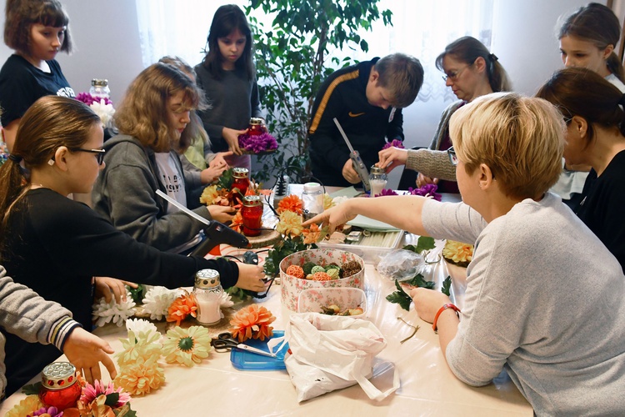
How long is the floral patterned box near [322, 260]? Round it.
0.2 metres
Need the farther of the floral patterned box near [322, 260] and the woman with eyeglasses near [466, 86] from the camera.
The woman with eyeglasses
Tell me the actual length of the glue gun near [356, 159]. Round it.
0.3 metres
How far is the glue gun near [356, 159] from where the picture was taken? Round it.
3.4 metres
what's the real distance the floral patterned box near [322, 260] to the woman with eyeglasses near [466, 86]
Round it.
1.5 metres
